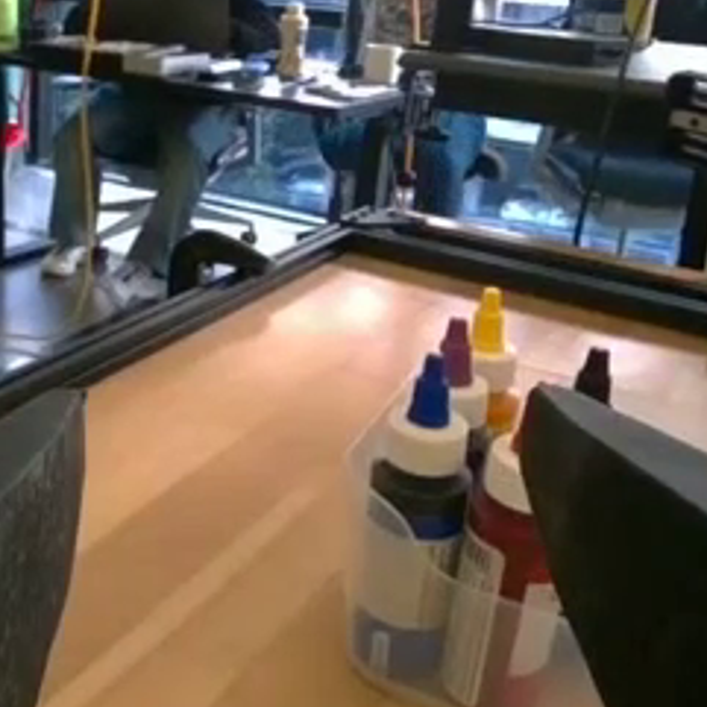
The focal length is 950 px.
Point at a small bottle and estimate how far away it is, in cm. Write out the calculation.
Location: (418, 473)
Opposite edges: (388, 679), (439, 355)
Size in the image = √((439 − 388)² + (679 − 355)²) = 328 px
Real size ≈ 11.9 cm
Depth = focal length × real size / size in the image = 950 × 11.9 / 328 = 34.5 cm
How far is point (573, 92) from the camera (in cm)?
103.9
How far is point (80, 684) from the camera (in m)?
0.33
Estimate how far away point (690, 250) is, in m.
1.00
